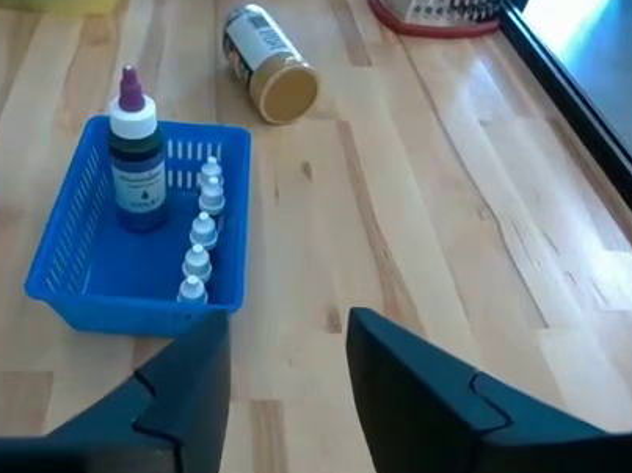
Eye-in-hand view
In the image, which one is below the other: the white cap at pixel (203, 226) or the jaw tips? the jaw tips
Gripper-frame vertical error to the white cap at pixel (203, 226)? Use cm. 4.1 down
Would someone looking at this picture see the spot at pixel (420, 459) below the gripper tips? yes
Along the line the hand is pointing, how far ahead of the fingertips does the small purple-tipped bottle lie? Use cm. 21.0
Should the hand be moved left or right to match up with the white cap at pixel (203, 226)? left
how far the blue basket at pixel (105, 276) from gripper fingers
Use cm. 25.2
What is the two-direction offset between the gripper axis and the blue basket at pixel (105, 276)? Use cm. 10.7 to the left and 7.8 down
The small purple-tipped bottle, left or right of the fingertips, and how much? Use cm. 8.0 to the left
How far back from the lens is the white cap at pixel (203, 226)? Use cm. 31.8
